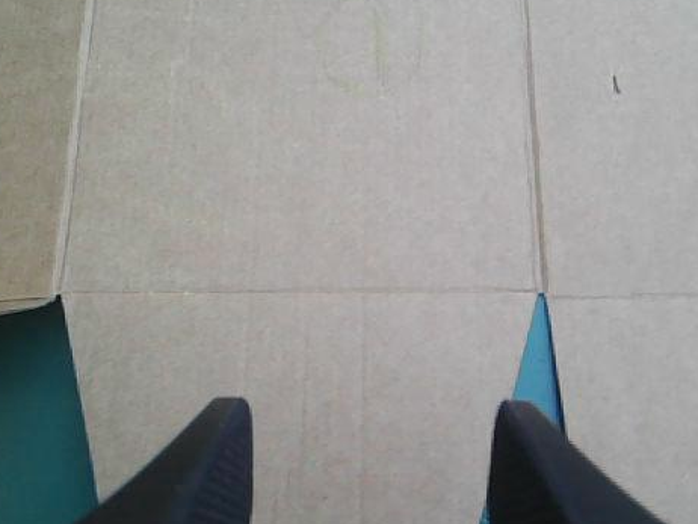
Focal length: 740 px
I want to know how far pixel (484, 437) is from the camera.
Roughly 19 centimetres.
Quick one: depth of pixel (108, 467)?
That's 19 centimetres.
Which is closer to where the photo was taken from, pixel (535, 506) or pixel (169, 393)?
Pixel (535, 506).
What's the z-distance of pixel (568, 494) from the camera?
It's roughly 9 centimetres from the lens.
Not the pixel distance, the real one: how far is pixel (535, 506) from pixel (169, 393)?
It's about 12 centimetres.
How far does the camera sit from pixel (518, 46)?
About 22 centimetres from the camera.
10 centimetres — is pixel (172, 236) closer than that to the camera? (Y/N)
N
